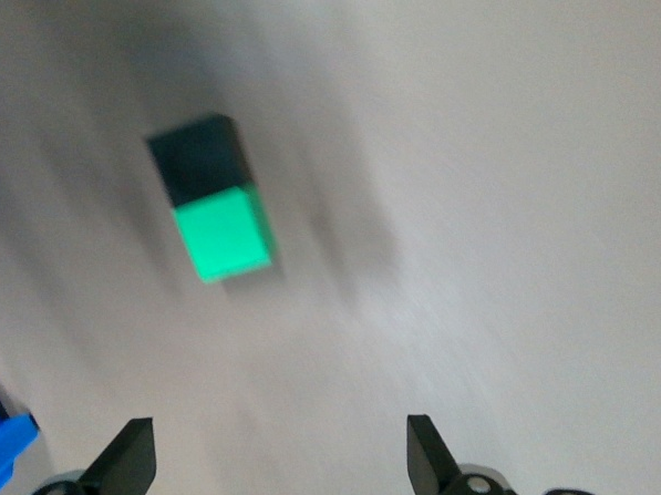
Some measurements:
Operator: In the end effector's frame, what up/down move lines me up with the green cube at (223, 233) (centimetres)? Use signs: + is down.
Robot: -7.1
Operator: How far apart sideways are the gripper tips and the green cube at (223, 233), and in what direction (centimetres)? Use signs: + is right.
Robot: -2.8
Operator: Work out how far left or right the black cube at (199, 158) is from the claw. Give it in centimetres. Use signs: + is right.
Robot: -3.8
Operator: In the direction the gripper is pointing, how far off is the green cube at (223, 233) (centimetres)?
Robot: 4.1
